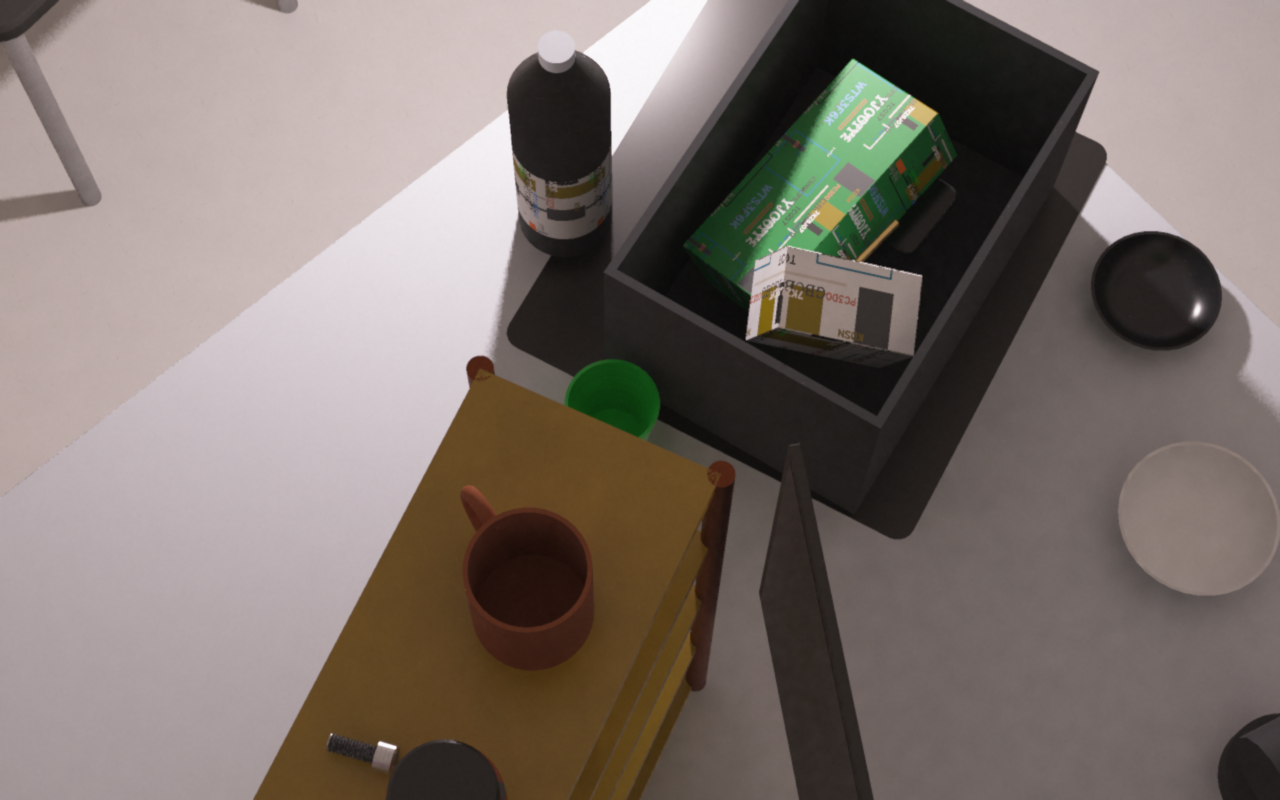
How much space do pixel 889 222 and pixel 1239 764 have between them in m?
0.55

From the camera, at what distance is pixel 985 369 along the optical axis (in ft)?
6.75

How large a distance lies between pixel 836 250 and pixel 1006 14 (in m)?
1.28

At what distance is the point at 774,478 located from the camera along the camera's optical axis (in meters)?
2.02

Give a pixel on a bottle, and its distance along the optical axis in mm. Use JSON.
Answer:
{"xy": [561, 147], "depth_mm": 1890}

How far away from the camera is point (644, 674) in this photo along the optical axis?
1532 millimetres

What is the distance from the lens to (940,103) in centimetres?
209.6

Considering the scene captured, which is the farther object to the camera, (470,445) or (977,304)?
(977,304)

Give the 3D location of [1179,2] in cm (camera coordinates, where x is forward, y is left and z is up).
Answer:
(310.0, -74.0, 54.5)

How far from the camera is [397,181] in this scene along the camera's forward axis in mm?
2994

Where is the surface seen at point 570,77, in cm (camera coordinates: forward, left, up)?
(184.2, 5.7, 26.3)

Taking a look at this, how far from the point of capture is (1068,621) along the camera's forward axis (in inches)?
77.80

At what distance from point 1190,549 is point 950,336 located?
0.29 m

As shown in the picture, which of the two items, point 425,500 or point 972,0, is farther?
point 972,0

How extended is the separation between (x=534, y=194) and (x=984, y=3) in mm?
1295

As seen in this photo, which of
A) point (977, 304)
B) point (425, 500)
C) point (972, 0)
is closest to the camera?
point (425, 500)

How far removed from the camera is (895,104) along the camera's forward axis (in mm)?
1932

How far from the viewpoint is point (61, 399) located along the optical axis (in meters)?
2.88
